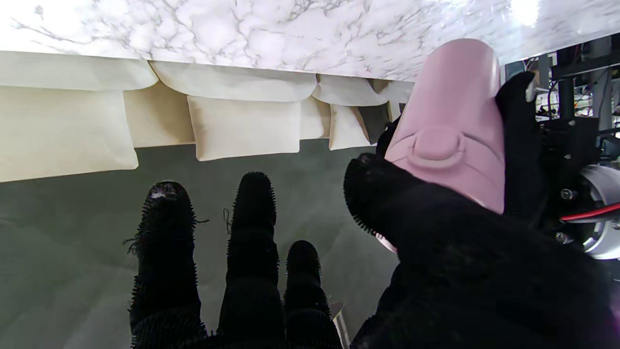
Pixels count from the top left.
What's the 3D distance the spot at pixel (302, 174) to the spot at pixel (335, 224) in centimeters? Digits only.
21.9
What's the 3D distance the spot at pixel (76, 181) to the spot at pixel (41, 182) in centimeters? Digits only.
4.4
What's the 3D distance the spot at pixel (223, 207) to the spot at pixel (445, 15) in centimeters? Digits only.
57.7
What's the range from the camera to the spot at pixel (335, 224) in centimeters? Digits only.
89.7
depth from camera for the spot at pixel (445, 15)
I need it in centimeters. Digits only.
40.2
